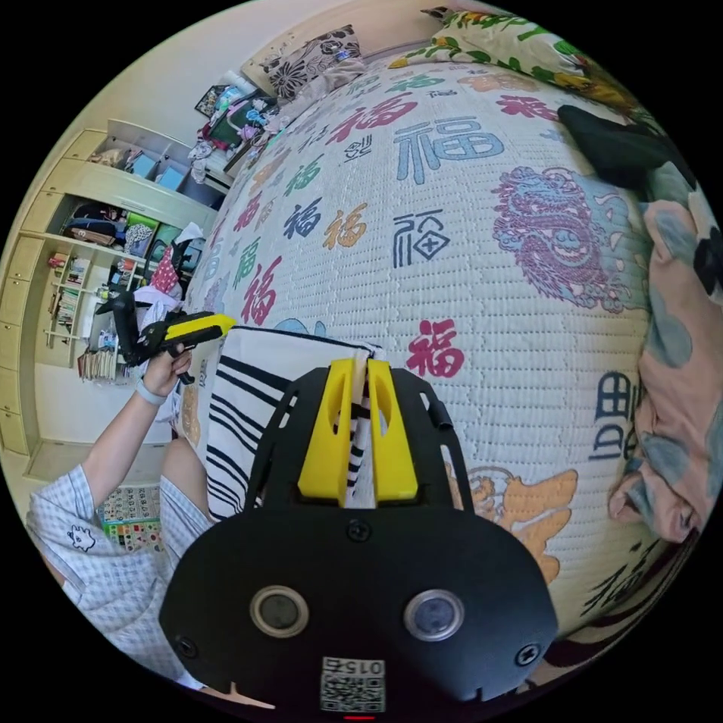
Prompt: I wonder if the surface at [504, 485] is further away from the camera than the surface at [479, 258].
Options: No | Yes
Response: No

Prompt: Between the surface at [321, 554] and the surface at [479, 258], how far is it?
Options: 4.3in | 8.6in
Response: 8.6in

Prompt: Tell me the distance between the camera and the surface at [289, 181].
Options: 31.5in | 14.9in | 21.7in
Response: 14.9in

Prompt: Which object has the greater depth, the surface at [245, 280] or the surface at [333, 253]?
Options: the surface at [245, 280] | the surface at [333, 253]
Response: the surface at [245, 280]

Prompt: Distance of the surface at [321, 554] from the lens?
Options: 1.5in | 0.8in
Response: 1.5in

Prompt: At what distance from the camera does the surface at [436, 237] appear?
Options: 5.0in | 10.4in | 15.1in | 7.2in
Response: 7.2in

